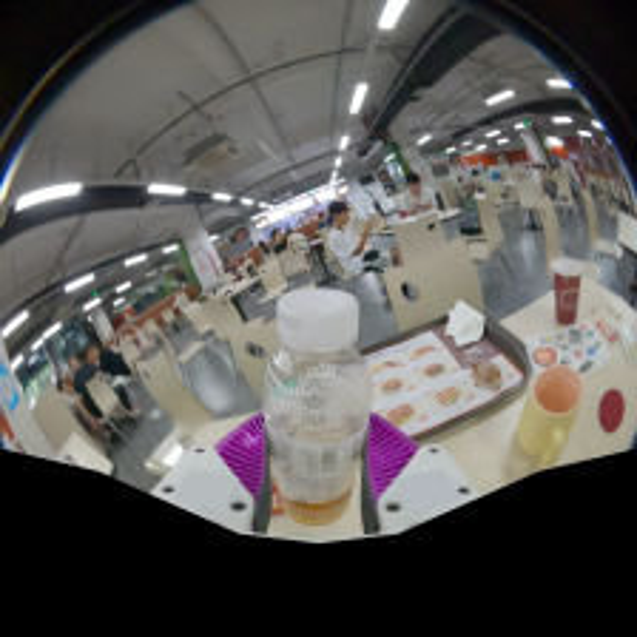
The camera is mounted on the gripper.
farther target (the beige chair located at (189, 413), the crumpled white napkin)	the beige chair
